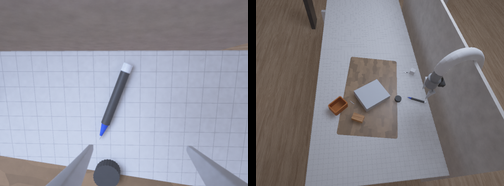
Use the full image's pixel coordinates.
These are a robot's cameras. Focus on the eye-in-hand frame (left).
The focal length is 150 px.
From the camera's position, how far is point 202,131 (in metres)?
0.277

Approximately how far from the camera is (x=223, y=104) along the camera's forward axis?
0.268 m

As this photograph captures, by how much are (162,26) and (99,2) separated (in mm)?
204

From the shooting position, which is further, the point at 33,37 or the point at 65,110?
the point at 33,37

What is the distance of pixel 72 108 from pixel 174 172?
0.766 feet

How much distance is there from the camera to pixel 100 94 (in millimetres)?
280

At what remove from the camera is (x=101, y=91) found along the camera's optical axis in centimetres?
27.9

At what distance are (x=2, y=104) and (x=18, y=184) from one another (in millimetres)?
171

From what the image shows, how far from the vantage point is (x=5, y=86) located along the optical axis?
0.289m

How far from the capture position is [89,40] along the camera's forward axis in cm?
60.9

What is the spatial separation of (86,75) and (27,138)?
17.4 cm

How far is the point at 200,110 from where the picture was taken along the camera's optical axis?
0.893ft

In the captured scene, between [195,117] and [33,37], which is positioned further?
[33,37]

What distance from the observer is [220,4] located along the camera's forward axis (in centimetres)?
28.7

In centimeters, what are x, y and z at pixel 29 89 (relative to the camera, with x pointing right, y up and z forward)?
(-17.4, 0.5, 28.6)

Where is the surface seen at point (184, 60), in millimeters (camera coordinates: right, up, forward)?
(105, 56, 263)
